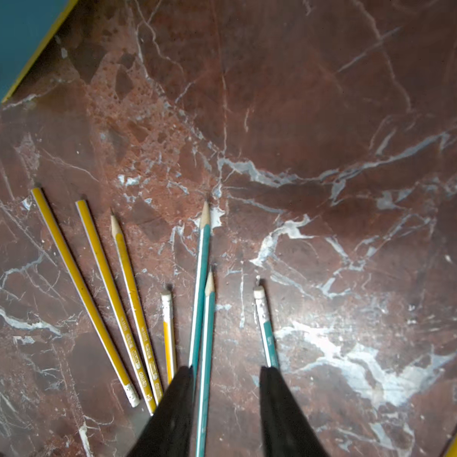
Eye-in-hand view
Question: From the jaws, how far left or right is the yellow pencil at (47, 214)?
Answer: left: 0.147 meters

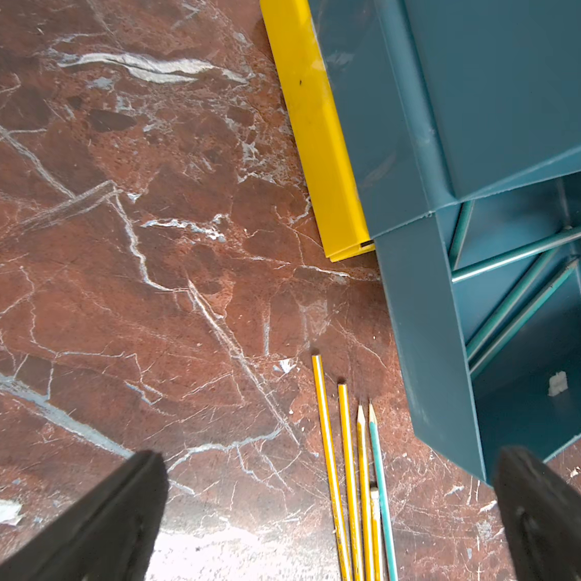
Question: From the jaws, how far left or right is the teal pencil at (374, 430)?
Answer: right: 0.037 meters

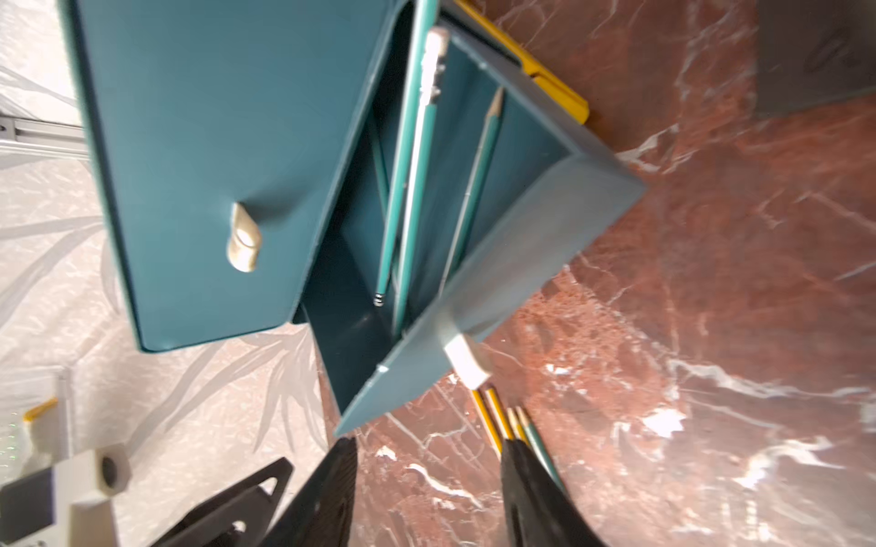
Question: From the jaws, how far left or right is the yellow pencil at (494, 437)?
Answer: right: 0.057 meters

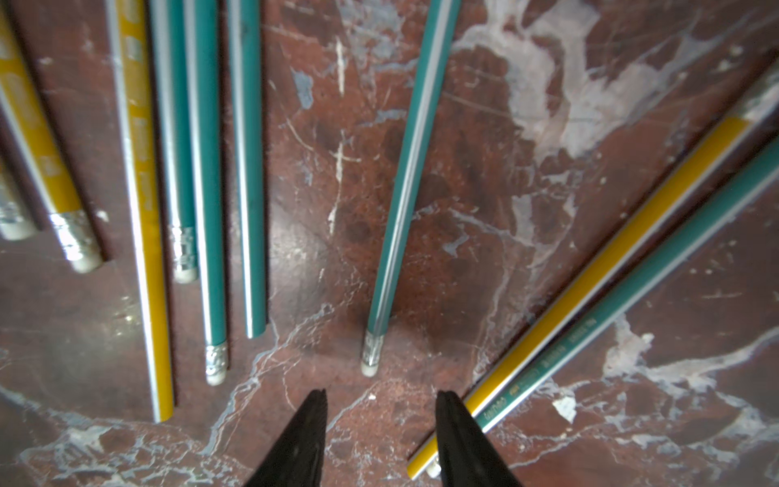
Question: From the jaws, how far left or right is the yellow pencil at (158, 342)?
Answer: left: 0.084 meters

